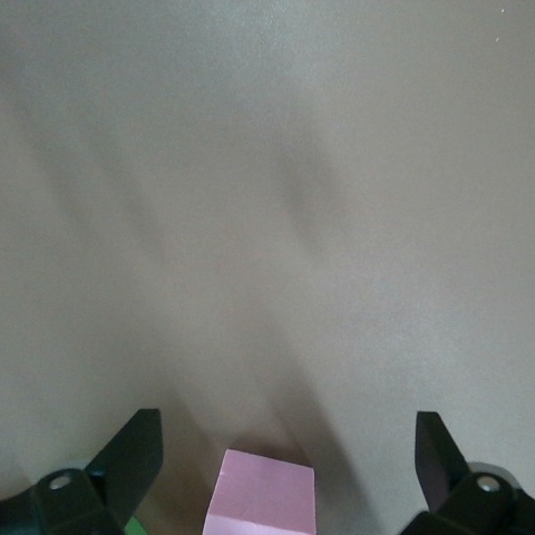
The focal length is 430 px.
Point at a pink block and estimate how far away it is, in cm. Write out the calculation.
Position in the image: (263, 496)
Edges: (214, 492), (313, 492)
Size in pixels = 313 - 214 = 99 px
Physical size ≈ 6.3 cm
Distance from the camera = focal length · physical size / size in pixels = 430 · 6.3 / 99 = 27.4 cm
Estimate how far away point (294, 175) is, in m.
0.256
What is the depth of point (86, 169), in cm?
25.3
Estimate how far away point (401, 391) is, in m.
0.287
